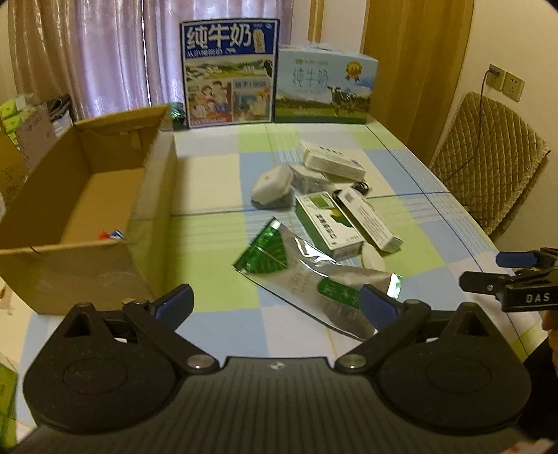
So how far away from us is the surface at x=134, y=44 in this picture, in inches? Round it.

41 in

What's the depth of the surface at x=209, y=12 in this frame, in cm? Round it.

105 cm

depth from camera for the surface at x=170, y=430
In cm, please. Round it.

4 cm

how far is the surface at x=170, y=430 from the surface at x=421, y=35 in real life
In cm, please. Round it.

106 cm

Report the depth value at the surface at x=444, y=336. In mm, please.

62 mm

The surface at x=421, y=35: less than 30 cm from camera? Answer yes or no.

no

